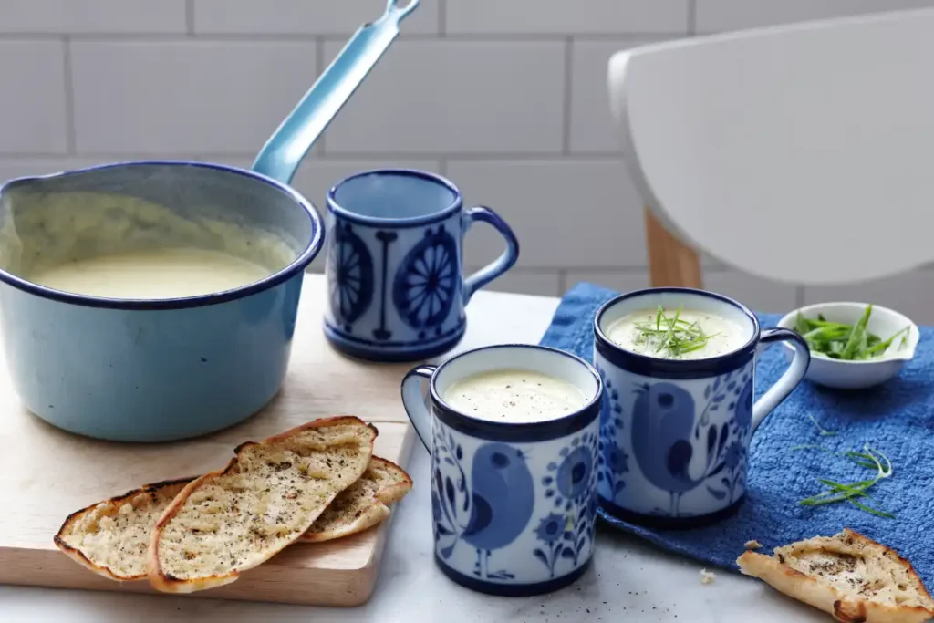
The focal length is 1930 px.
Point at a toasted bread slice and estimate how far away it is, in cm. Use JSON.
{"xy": [255, 503], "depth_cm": 99.8}
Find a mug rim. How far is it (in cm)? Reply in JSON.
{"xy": [518, 428], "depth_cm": 94.5}
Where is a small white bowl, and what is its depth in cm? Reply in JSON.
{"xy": [856, 368], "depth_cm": 115.2}
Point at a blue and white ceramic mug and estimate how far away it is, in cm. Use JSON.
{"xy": [510, 475], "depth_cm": 95.7}
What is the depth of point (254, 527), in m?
0.978
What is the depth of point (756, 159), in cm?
93.7
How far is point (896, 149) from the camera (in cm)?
100.4
